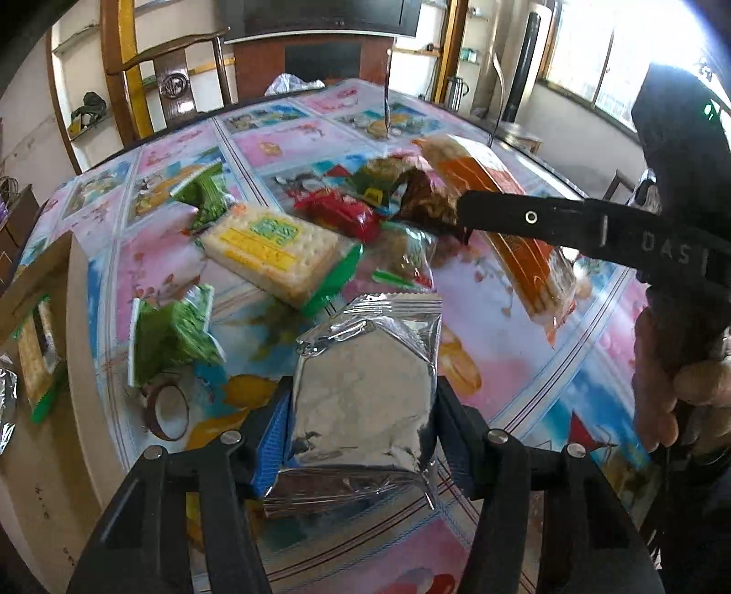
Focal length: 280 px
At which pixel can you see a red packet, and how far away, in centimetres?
<343, 215>, 18.8 centimetres
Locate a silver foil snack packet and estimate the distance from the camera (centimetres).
<366, 389>, 9.8 centimetres
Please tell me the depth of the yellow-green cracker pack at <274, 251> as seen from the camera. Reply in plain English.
The yellow-green cracker pack at <274, 251> lies at roughly 15.4 centimetres from the camera.
